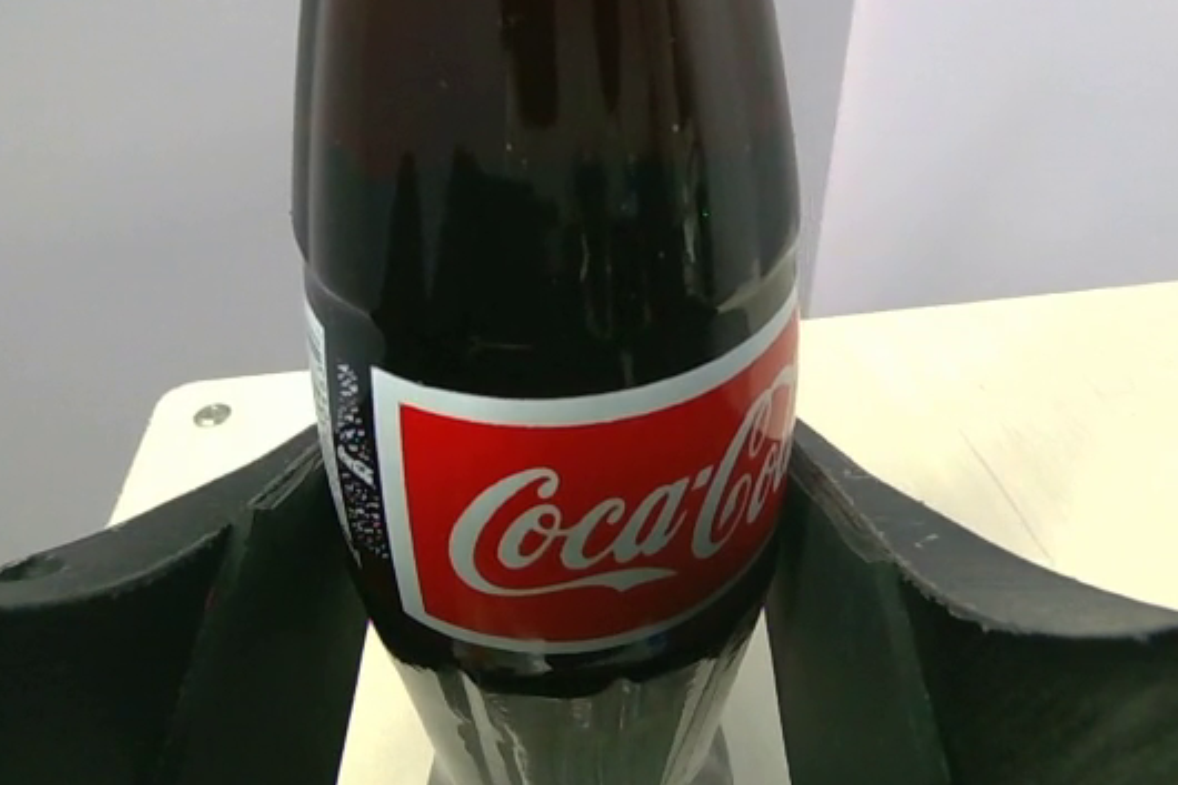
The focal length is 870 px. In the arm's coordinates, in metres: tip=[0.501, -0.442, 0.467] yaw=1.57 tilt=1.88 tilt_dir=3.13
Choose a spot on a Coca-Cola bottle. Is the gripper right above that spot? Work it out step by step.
Coca-Cola bottle: at (547, 165)
Where the gripper would land: (585, 735)
Error right in the picture ≈ 0.001 m
Error up in the picture ≈ -0.048 m (as if seen from straight overhead; perspective puts the point's pixel above the landing spot)
Picture right, in the arm's axes = (cos(yaw), sin(yaw)) = (cos(1.57), sin(1.57)) = (0.001, 1.000)
Picture up, in the arm's axes = (-sin(yaw), cos(yaw)) = (-1.000, 0.001)
Move = error right × picture right + error up × picture up = 0.001 × (0.001, 1.000) + (-0.048) × (-1.000, 0.001) = (0.048, 0.001) m
New position = tip + move = (0.501, -0.442) + (0.048, 0.001) = (0.549, -0.441) m
Length of the move = √(0.048² + 0.001²) = 0.048 m
Lined up (within 0.02 m)? 0.048 ≥ 0.02, so no
